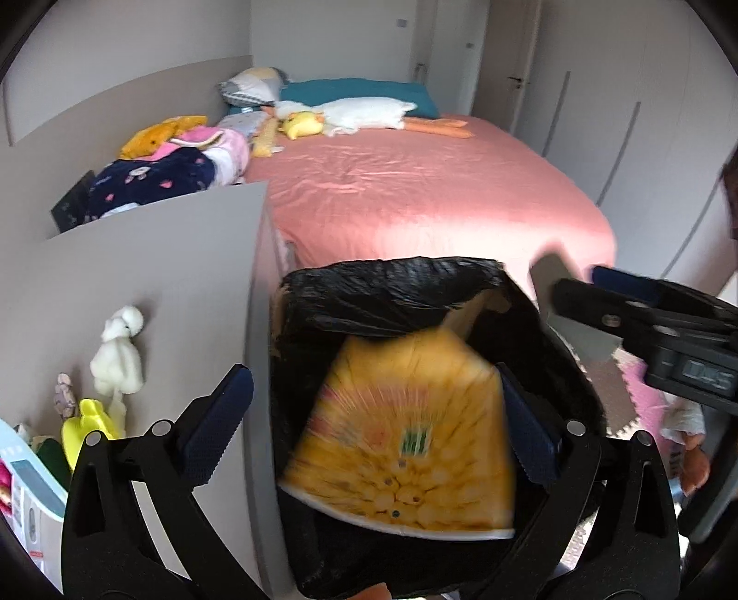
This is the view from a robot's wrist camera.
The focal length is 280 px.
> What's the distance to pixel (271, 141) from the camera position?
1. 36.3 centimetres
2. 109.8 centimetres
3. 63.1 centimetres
2. 109.8 centimetres
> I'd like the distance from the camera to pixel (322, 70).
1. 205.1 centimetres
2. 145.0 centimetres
1. 205.1 centimetres
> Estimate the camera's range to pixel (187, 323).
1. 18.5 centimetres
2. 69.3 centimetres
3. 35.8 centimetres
1. 18.5 centimetres
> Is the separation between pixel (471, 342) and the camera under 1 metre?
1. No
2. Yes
2. Yes
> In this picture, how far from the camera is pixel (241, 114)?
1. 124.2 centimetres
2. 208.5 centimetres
1. 124.2 centimetres
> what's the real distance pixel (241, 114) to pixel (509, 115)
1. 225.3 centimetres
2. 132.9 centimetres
1. 225.3 centimetres
